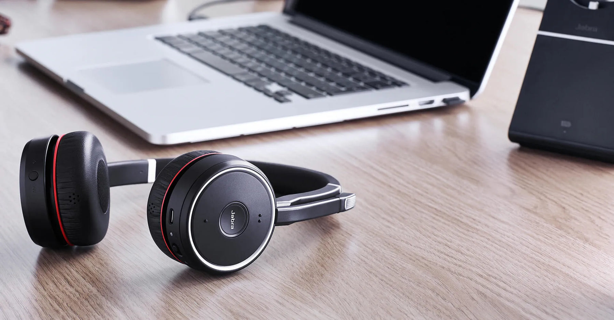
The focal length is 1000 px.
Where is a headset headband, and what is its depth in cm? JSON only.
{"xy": [283, 180], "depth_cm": 63.8}
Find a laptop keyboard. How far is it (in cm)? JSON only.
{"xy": [279, 63], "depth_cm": 90.2}
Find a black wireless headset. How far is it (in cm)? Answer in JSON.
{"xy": [177, 203], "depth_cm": 52.6}
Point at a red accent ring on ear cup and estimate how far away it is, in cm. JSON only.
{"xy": [56, 193], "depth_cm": 54.3}
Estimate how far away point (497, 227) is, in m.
0.627
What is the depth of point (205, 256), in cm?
53.6
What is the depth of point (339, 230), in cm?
61.4
